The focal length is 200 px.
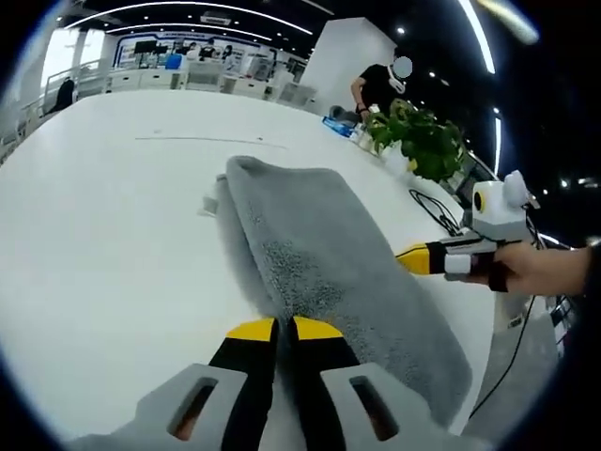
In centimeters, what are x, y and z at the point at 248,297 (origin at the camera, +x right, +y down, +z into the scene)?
(-3.1, 4.9, 13.4)

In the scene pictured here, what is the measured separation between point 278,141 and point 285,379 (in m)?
0.41

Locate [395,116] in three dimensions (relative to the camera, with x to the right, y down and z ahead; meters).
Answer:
(0.356, -0.385, 0.535)

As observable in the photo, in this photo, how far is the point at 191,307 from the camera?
0.11 m

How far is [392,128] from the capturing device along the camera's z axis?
0.53m

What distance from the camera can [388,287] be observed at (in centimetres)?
16.7

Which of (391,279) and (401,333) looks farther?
(391,279)

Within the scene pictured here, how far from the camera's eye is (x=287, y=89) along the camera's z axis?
222.4cm

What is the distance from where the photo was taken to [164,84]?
1461 millimetres

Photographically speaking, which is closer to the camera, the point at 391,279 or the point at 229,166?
the point at 391,279

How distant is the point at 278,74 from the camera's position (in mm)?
2490

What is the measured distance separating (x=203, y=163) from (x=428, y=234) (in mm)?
454

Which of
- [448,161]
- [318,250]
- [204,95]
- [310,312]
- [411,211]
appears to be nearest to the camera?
[310,312]

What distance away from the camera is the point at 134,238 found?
12.5 cm

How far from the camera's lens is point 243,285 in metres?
0.14

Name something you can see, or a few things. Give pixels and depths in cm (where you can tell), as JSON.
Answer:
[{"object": "grey towel", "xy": [329, 255], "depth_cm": 16.9}, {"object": "black cable", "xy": [437, 211]}, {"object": "potted plant", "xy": [413, 141], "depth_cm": 50.1}, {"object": "white table", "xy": [103, 225]}, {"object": "standing person", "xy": [376, 89], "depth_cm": 118.4}]

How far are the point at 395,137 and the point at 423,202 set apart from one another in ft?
0.76

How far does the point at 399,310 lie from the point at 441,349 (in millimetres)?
74
